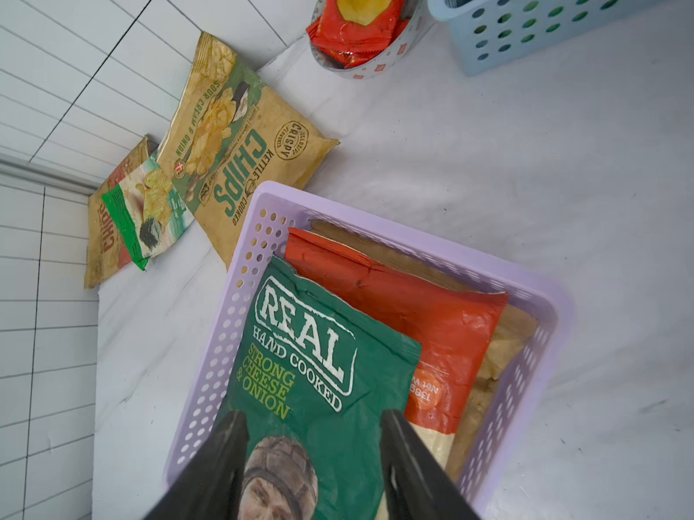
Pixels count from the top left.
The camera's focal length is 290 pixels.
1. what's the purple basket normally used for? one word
Storage
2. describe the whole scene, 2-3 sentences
A lavender plastic basket holding snack bags sits on a pale marbled surface, with a dark green REAL bag on top of a red-orange one. More snack bags lean by a white tiled wall at the upper left, and a patterned cup with red packets and a light blue basket are at the top. Two dark gripper fingers reach in from the bottom edge.
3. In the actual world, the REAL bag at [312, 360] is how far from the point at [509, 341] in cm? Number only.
14.3
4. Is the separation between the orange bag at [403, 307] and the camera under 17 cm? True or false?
False.
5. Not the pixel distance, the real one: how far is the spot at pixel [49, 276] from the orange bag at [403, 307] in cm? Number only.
77.8
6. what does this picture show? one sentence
A gripper is over a basket of snack bags on a light marbled surface, with more snack bags and containers around it.
